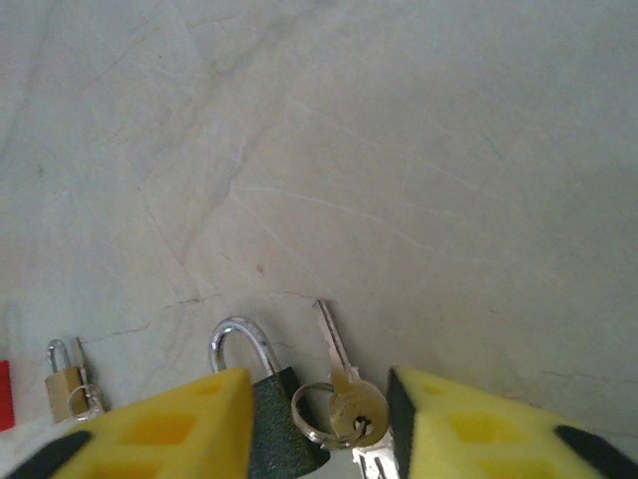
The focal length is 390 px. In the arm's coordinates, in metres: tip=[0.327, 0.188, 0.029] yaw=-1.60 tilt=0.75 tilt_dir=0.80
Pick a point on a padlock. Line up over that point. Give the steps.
Padlock: at (65, 379)
Where the gripper would land: (350, 373)
Error right in the picture ≈ -0.165 m
Error up in the picture ≈ -0.032 m
Picture right, in the arm's axes = (cos(yaw), sin(yaw)) = (cos(-1.60), sin(-1.60)) = (-0.029, -1.000)
Picture up, in the arm's axes = (-sin(yaw), cos(yaw)) = (1.000, -0.029)
Move = error right × picture right + error up × picture up = -0.165 × (-0.029, -1.000) + (-0.032) × (1.000, -0.029) = (-0.027, 0.166) m
Target = tip + move = (0.327, 0.188) + (-0.027, 0.166) = (0.300, 0.354) m
Length of the move = √((-0.027)² + 0.166²) = 0.168 m
Lined up before moving (within 0.02 m)? 0.168 ≥ 0.02, so no
